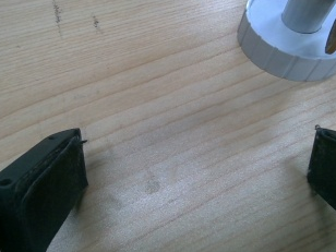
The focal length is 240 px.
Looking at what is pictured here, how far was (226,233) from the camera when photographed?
0.09 metres

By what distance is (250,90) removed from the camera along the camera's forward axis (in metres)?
0.12

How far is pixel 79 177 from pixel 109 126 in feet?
0.10

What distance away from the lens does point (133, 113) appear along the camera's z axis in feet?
0.36

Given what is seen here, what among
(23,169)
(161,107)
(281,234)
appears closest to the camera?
(23,169)

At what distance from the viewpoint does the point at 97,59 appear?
0.413 feet

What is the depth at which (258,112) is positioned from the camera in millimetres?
110

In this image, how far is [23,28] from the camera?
13.7 cm

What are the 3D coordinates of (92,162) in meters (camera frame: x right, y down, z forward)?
(-0.032, 0.015, 0.101)

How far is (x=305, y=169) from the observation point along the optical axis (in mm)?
98

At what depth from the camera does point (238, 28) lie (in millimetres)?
131

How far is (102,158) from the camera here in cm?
10.1

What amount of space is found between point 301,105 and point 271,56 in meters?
0.03

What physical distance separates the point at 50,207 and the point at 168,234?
0.141ft

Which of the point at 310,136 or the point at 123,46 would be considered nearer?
the point at 310,136

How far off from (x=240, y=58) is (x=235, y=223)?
82mm

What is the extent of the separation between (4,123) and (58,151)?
5.8 cm

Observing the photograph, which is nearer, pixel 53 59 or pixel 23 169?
pixel 23 169

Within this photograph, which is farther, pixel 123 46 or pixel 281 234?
pixel 123 46

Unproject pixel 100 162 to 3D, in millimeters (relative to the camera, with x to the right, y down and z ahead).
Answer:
(-28, 15, 101)

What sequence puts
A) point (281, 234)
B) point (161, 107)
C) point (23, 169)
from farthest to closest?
1. point (161, 107)
2. point (281, 234)
3. point (23, 169)

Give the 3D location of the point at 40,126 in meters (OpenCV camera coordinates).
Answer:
(-0.059, 0.000, 0.108)

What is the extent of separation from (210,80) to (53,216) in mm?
89
